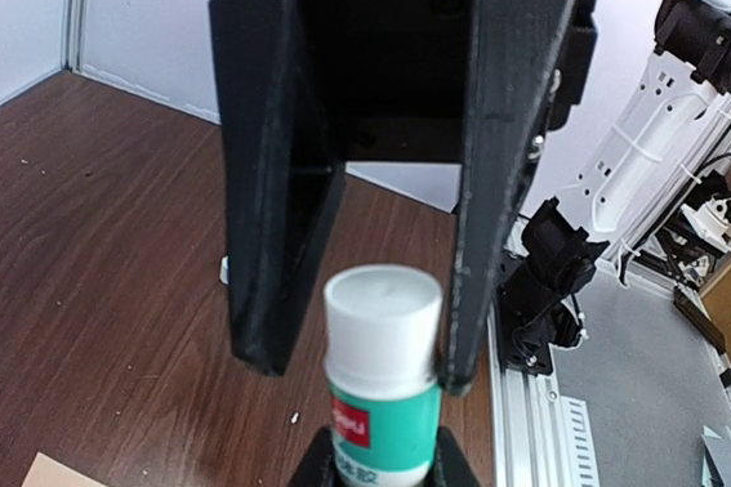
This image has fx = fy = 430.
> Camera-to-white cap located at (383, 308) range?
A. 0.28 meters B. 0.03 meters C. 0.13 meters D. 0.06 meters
D.
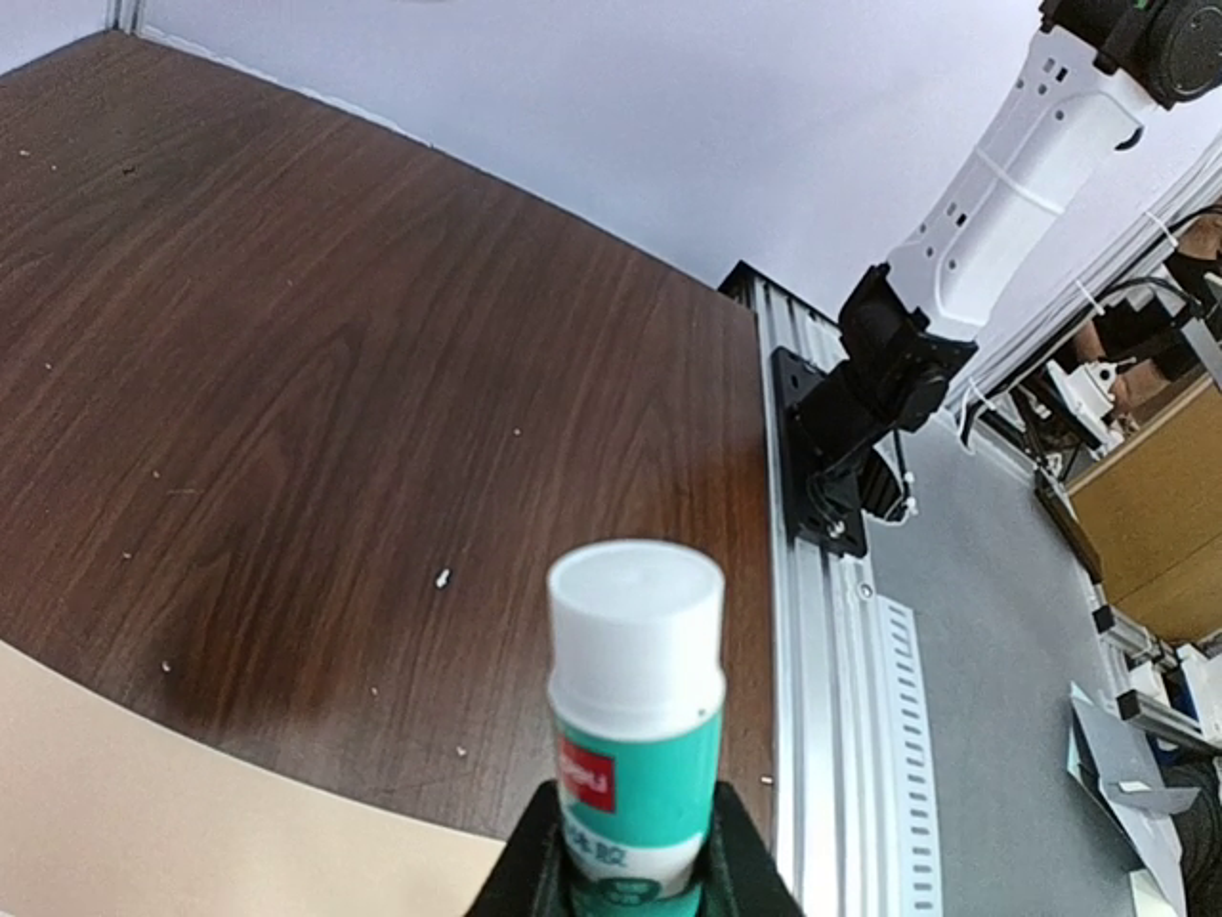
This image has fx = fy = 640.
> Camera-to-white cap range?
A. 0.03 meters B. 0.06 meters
B.
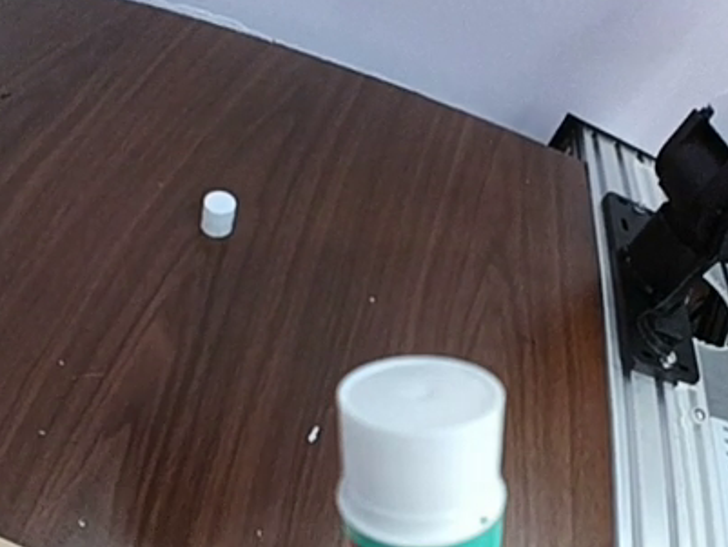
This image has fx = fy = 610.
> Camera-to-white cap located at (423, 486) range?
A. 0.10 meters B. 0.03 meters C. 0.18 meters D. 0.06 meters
D.
